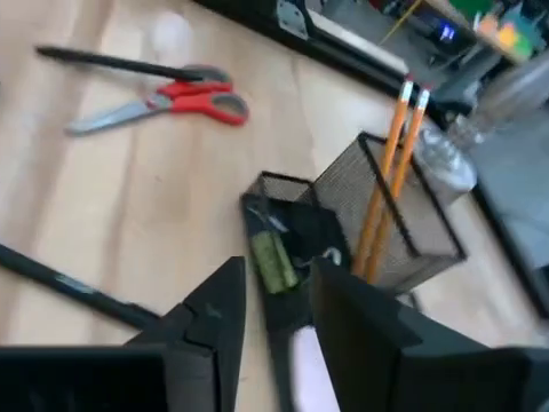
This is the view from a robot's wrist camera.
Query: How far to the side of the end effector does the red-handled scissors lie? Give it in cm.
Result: Left 4.6 cm
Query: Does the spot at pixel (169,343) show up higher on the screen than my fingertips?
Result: No
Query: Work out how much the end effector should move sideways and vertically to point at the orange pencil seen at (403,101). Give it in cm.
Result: Right 11.0 cm, up 3.4 cm
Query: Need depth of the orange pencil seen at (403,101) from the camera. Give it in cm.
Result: 27.4 cm
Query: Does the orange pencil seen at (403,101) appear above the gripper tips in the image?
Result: Yes
